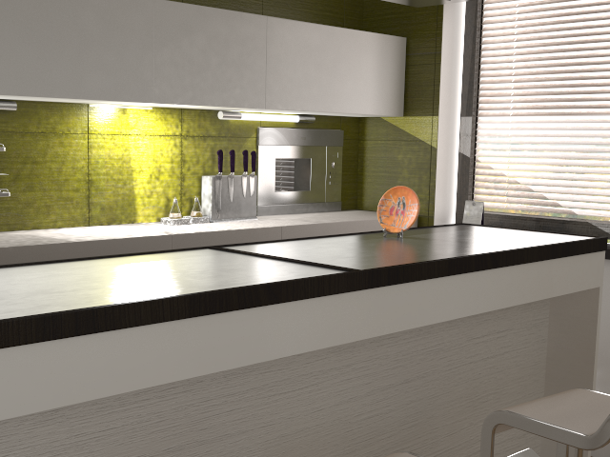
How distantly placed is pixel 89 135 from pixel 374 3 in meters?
1.99

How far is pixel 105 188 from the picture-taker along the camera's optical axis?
3.81m

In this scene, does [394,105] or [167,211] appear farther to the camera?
[394,105]

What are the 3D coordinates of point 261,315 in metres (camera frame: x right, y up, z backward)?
(-0.11, -0.21, -2.06)

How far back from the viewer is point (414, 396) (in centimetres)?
290

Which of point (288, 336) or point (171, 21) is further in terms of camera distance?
point (171, 21)

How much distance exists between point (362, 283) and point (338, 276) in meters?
0.10

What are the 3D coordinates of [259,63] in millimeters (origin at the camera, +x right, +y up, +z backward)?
(-213, 772, -3967)

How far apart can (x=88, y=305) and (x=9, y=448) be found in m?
0.38

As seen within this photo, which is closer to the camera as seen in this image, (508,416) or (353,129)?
(508,416)

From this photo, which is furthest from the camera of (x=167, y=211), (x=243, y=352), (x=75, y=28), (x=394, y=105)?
(x=394, y=105)

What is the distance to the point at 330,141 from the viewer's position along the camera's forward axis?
190 inches

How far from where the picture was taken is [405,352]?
9.32ft

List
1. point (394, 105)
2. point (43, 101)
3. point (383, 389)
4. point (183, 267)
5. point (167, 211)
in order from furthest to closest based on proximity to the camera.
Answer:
point (394, 105), point (167, 211), point (43, 101), point (383, 389), point (183, 267)

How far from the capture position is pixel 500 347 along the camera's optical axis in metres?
3.28

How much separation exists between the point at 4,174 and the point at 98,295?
70.8 inches

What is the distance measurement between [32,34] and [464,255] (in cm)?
178

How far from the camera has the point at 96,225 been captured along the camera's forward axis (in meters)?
3.79

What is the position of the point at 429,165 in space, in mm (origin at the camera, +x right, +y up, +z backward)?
(680, 347, -4692)

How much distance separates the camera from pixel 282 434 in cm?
245

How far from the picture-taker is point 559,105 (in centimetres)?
437

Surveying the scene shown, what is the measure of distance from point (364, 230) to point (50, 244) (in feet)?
5.94

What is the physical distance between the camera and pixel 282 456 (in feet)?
8.06
